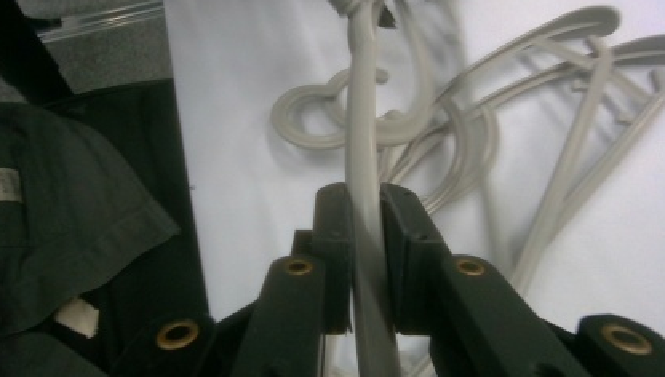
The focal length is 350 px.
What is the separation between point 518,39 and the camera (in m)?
0.287

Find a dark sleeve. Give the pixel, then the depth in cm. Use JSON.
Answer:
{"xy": [64, 218], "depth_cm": 29.0}

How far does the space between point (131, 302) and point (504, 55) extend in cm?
36.2

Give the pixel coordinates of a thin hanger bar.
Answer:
(360, 139)

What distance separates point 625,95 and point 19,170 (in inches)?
20.11

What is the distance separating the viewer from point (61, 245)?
279 millimetres

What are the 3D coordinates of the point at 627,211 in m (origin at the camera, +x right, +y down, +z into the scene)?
(0.199, 0.016, 0.234)

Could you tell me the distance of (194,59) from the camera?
0.922 feet

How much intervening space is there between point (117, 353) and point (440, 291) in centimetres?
28.1

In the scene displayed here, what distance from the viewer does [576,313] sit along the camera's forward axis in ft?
0.679

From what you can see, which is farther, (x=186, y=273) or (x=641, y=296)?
(x=186, y=273)

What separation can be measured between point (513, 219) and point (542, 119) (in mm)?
90

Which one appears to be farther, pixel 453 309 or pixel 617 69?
pixel 617 69

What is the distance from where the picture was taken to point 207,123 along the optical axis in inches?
10.10

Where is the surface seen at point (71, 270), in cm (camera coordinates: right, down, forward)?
(-20.7, 6.5, 27.2)

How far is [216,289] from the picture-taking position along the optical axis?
209 millimetres

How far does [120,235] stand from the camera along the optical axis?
0.287 metres

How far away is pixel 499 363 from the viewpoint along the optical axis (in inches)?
1.86

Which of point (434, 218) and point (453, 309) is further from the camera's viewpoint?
point (434, 218)
